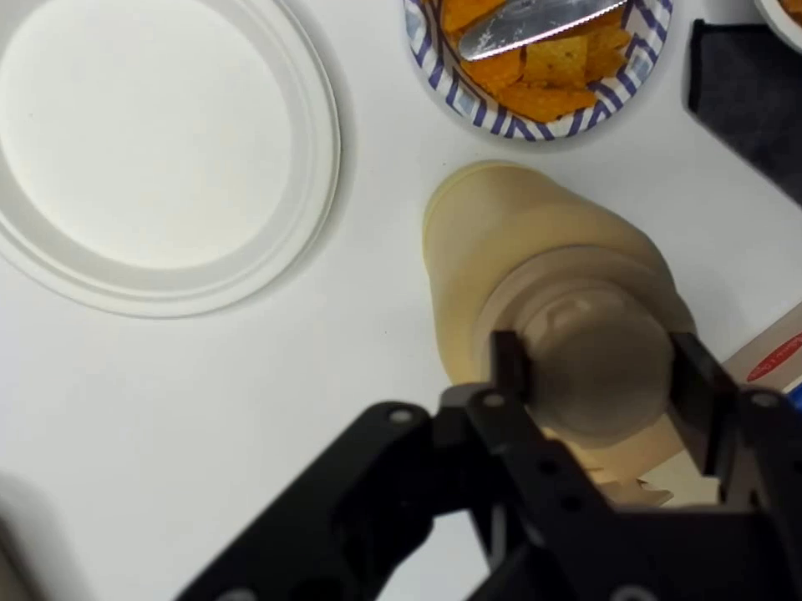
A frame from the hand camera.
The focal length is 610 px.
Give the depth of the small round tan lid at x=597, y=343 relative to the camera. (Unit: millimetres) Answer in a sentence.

Along the camera's viewing axis, the small round tan lid at x=597, y=343 is 152 millimetres out.

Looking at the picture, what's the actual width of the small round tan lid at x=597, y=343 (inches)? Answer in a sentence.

To grasp the small round tan lid at x=597, y=343, the gripper must open about 1.4 inches.

